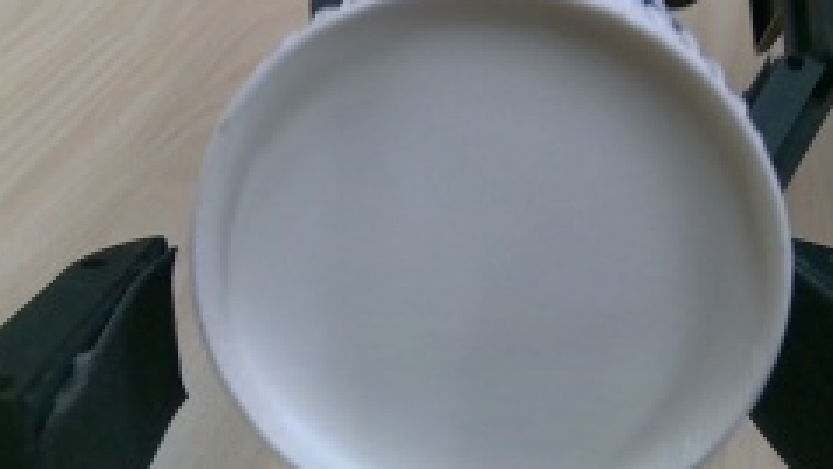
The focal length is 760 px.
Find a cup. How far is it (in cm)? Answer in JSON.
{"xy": [491, 260], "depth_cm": 7.8}
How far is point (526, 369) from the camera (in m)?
0.08
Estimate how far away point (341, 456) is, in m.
0.08
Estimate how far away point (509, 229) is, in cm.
7.7
